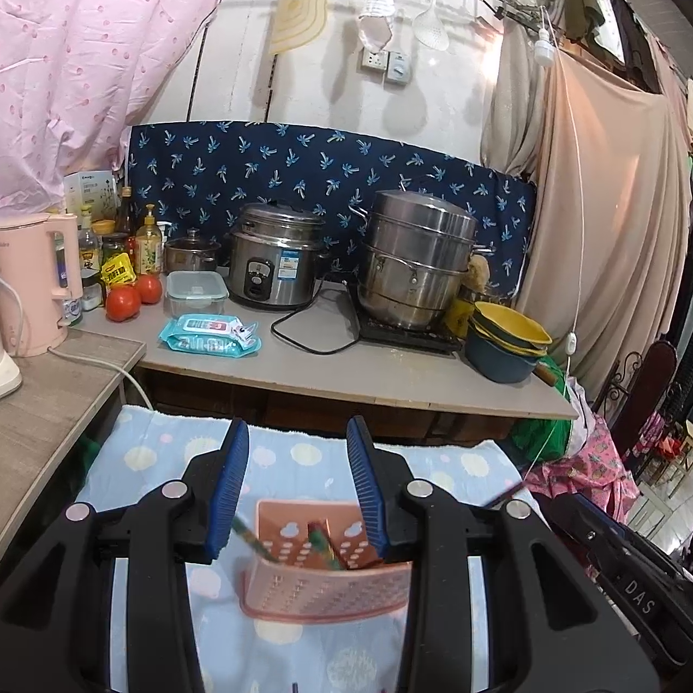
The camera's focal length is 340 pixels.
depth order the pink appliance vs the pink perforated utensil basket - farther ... The pink appliance
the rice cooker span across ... 23.7 cm
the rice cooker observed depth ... 80.2 cm
